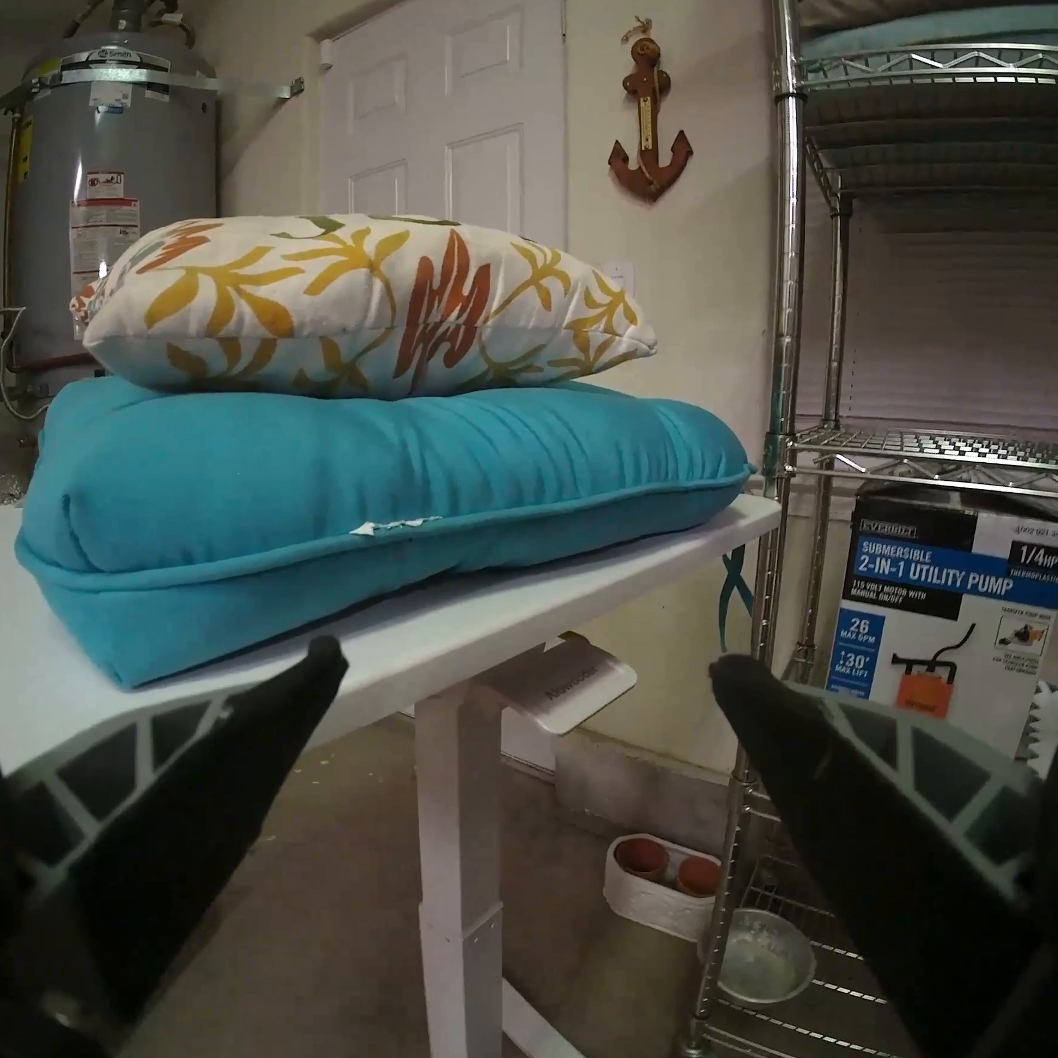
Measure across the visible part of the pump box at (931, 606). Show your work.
Real size ≈ 19.9 cm
Edges: (844, 587), (1050, 634)
Apparent size = √((1050 - 844)² + (634 - 587)²) = 211 px
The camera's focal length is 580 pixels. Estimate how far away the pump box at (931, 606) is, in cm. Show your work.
Depth = focal length · real size / apparent size = 580 · 19.9 / 211 = 54.7 cm
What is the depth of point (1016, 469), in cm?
44.3
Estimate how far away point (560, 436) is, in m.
0.282
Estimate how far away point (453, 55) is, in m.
1.276
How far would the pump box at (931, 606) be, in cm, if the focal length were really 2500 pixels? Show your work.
Depth = focal length · real size / apparent size = 2500 · 19.9 / 211 = 235.8 cm
